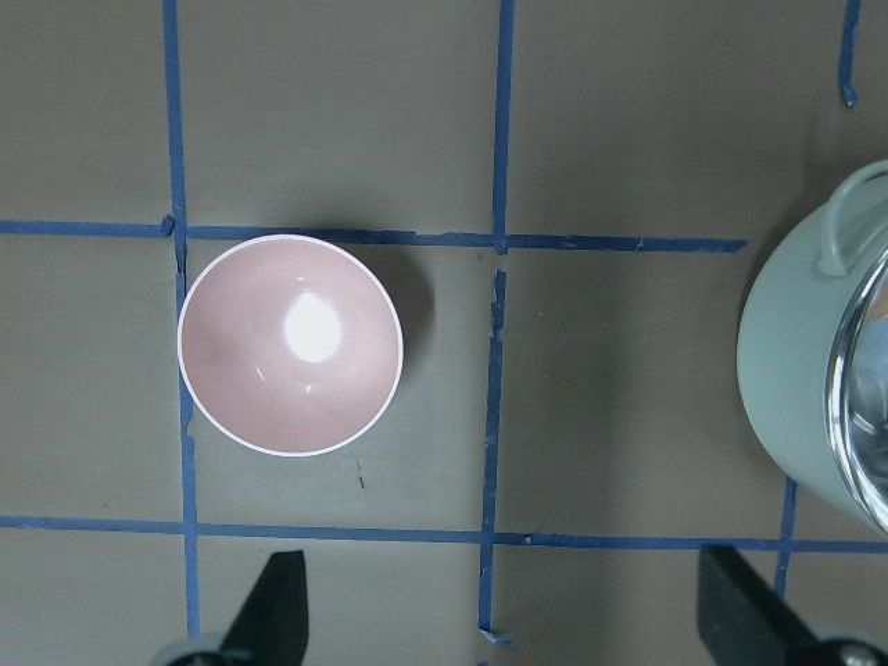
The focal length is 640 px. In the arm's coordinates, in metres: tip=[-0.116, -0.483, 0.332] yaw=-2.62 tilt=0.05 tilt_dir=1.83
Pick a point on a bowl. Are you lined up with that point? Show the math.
Bowl: at (292, 343)
Where the gripper would land: (470, 342)
Offset right in the picture ≈ -0.135 m
Offset up in the picture ≈ 0.002 m
Picture right, in the arm's axes = (cos(yaw), sin(yaw)) = (cos(-2.62), sin(-2.62)) = (-0.867, -0.498)
Picture up, in the arm's axes = (-sin(yaw), cos(yaw)) = (0.498, -0.867)
Move = offset right · picture right + offset up · picture up = -0.135 · (-0.867, -0.498) + 0.002 · (0.498, -0.867) = (0.118, 0.065) m
Target = tip + move = (-0.116, -0.483) + (0.118, 0.065) = (0.002, -0.418) m
Length of the move = √(0.118² + 0.065²) = 0.135 m
Lined up (within 0.02 m)? 0.135 ≥ 0.02, so no
